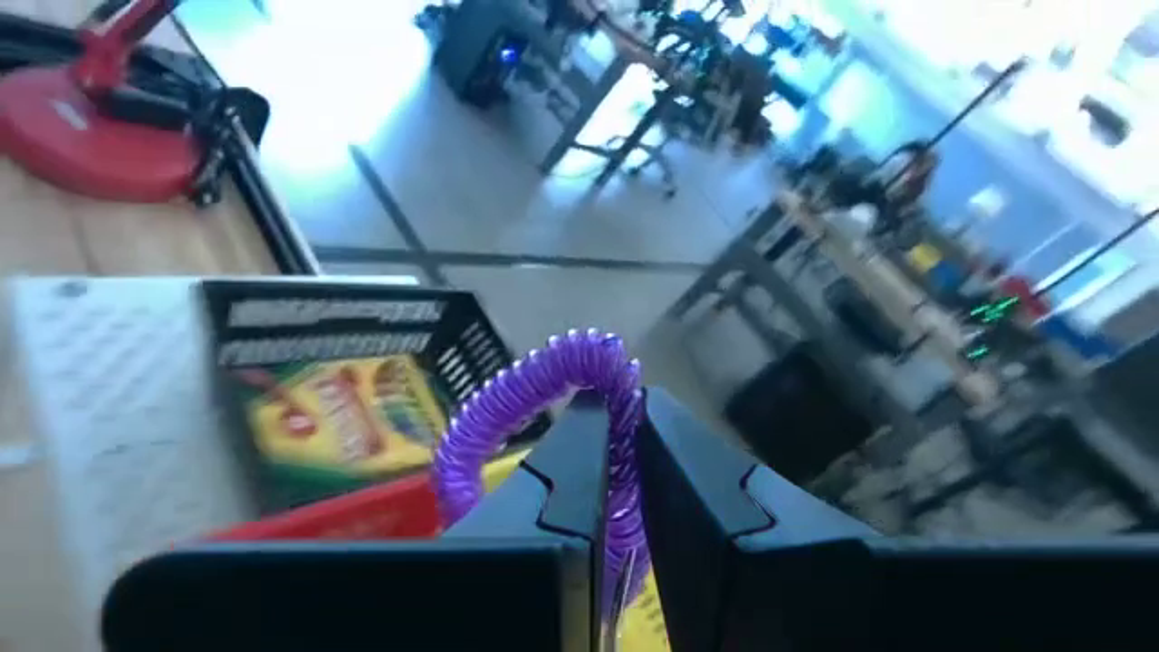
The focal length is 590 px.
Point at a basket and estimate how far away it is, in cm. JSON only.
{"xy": [319, 341], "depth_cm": 29.2}
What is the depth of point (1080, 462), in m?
2.397
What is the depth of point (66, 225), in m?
0.437
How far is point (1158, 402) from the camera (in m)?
2.264
